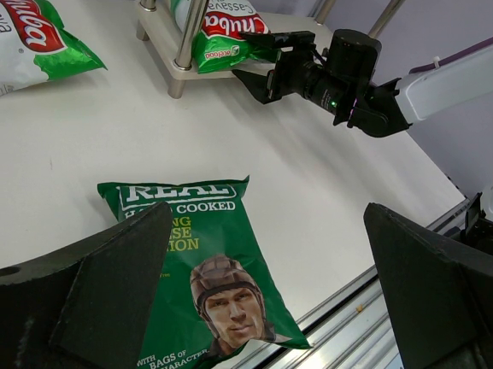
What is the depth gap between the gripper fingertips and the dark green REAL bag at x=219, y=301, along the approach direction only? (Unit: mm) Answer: Still 32 mm.
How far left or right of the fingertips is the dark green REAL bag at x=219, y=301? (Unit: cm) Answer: About 5.4 cm to the left.
